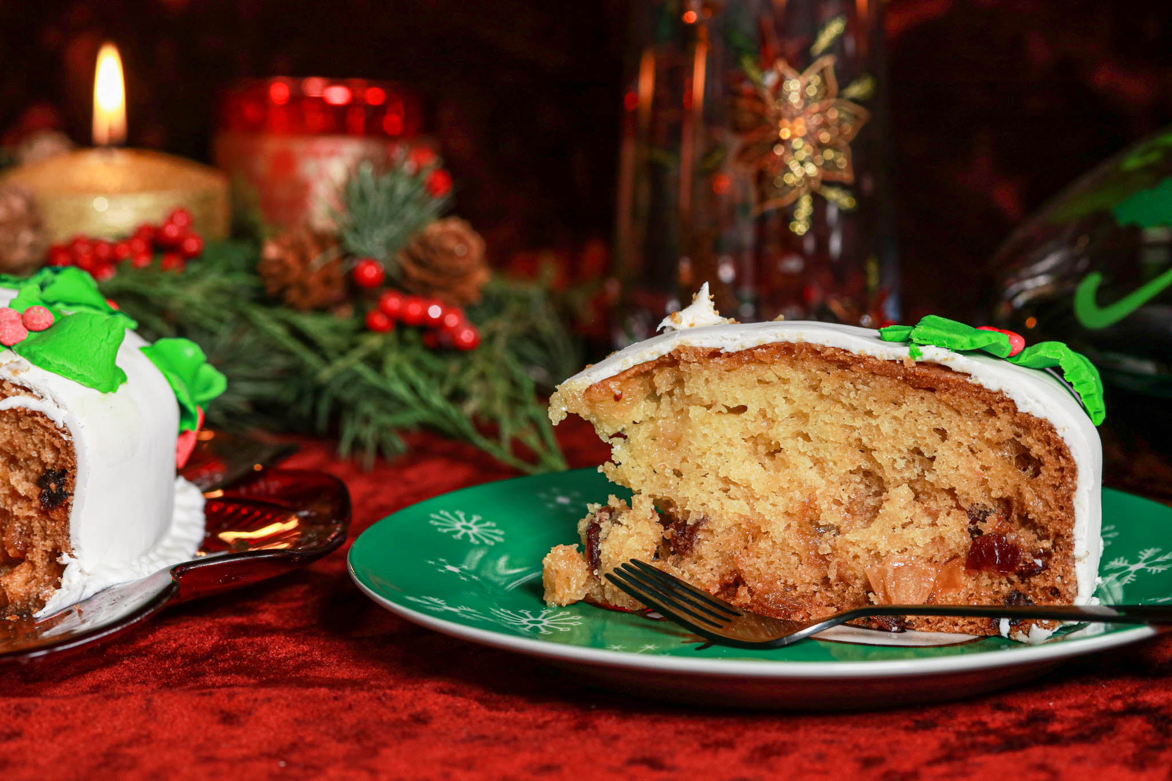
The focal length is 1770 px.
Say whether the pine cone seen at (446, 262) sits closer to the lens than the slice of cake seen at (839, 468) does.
no
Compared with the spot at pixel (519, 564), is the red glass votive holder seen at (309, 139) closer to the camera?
no
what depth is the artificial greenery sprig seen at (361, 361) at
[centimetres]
53.6 cm
